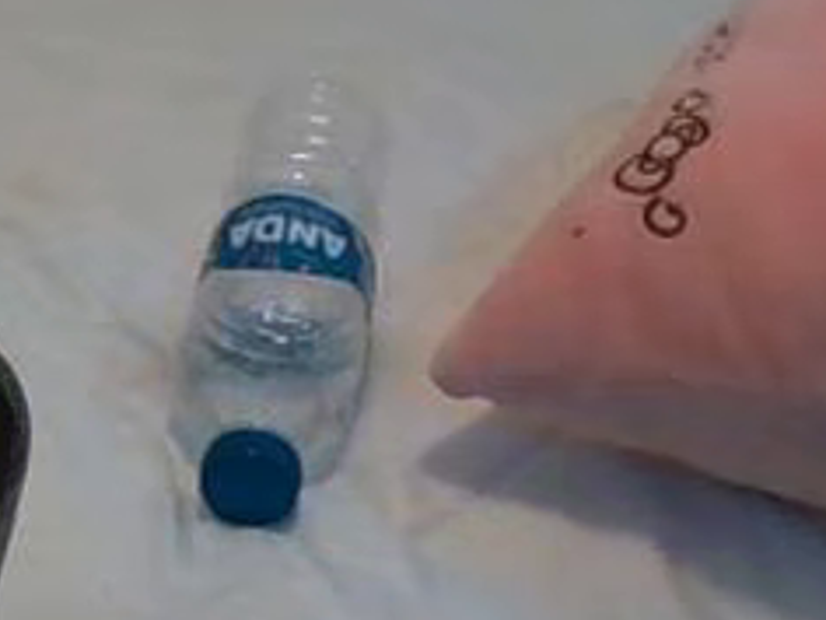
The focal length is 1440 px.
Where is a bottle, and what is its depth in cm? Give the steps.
Location: (274, 359)
Opposite edges: (202, 280), (368, 322)
Apparent size = √((368 - 202)² + (322 - 280)²) = 171 px
Actual size ≈ 5.5 cm
Distance from the camera = focal length · actual size / apparent size = 1440 · 5.5 / 171 = 46.3 cm
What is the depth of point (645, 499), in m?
0.433
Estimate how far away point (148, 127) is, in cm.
65.8
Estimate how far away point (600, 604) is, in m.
0.403
